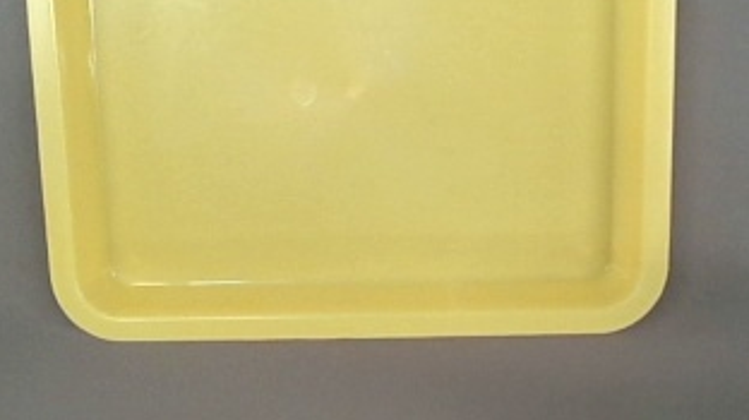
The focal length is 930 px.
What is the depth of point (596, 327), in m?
0.504
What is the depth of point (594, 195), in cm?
51.9
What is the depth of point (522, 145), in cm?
51.4
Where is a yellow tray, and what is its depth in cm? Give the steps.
Position in the image: (354, 66)
Edges: (35, 87), (671, 75)
Apparent size = sqrt((671 - 35)^2 + (87 - 75)^2) = 636 px
Physical size ≈ 33.3 cm
Distance from the camera = focal length * physical size / apparent size = 930 * 33.3 / 636 = 48.7 cm
